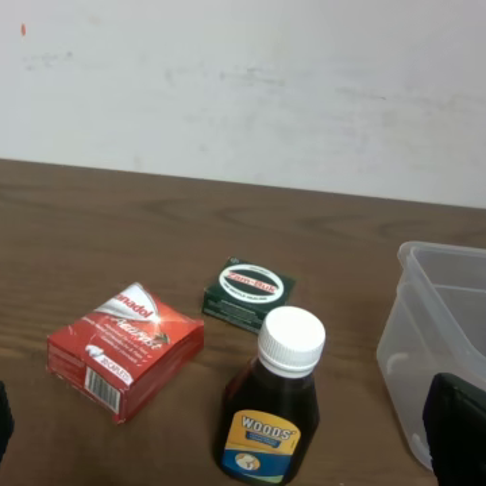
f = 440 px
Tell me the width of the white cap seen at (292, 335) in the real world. 30 mm
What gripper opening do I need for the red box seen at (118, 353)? 81 mm
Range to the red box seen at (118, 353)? 281 mm
